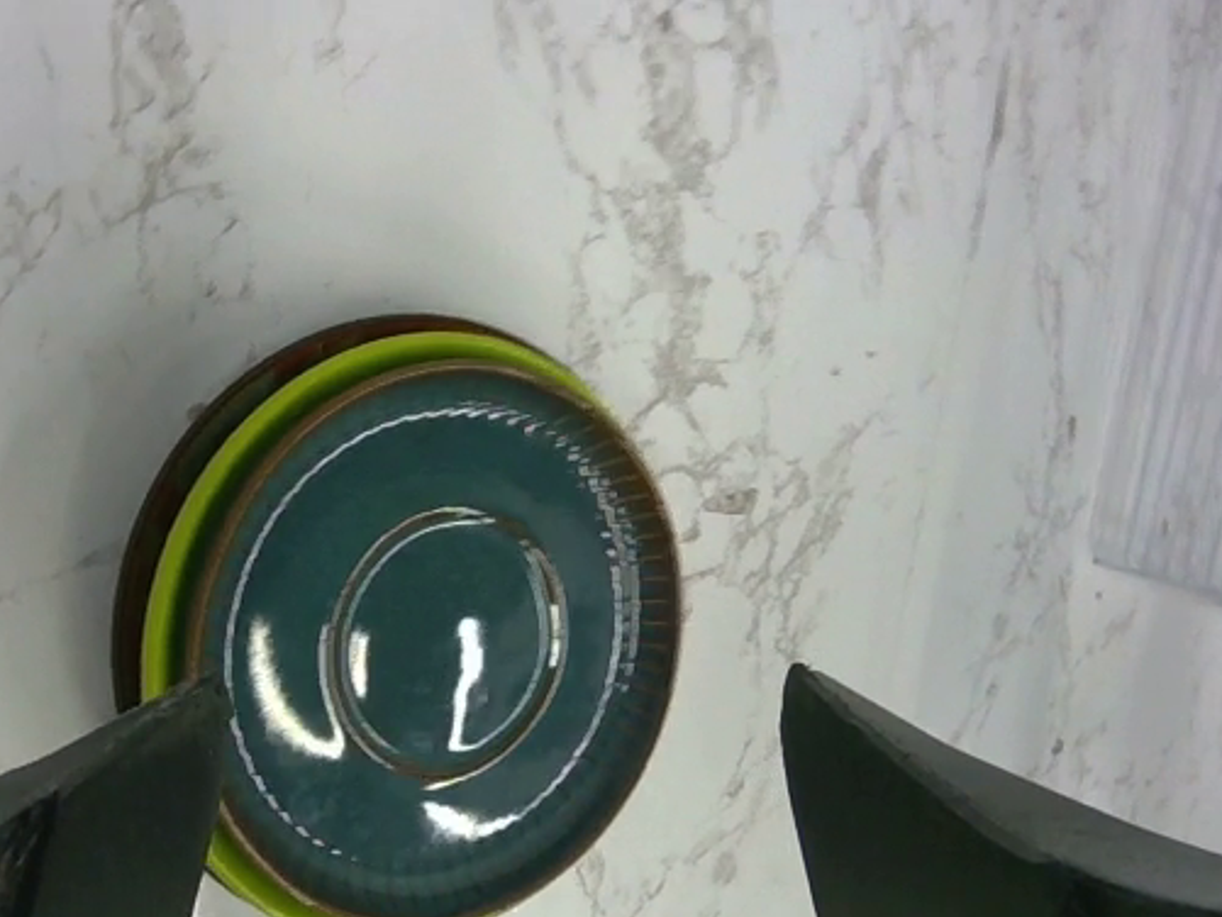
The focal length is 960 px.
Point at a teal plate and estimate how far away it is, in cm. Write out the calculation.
Location: (435, 613)
Endpoints: (337, 911), (531, 377)
Span in pixels = sqrt((531 - 337)^2 + (911 - 377)^2) = 568 px
True span: about 13.7 cm
Distance from the camera = focal length * true span / span in pixels = 960 * 13.7 / 568 = 23.2 cm
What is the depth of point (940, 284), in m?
0.39
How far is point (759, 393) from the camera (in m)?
0.33
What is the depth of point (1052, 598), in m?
0.47
